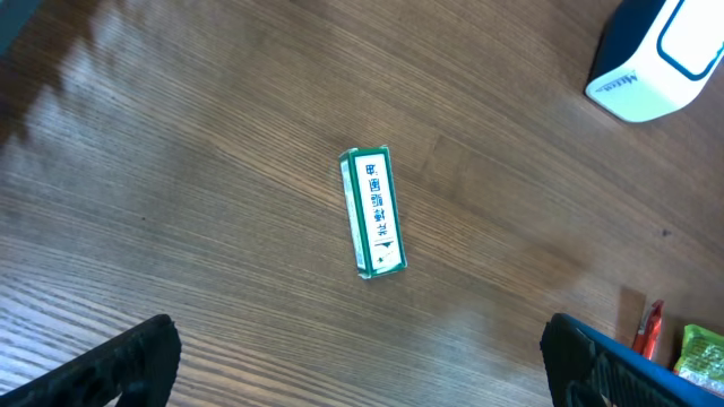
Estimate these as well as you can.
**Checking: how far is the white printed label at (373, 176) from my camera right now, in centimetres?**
roughly 27.2 centimetres

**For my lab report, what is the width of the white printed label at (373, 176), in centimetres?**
roughly 2.3 centimetres

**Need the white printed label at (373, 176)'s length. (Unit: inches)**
roughly 3.3 inches

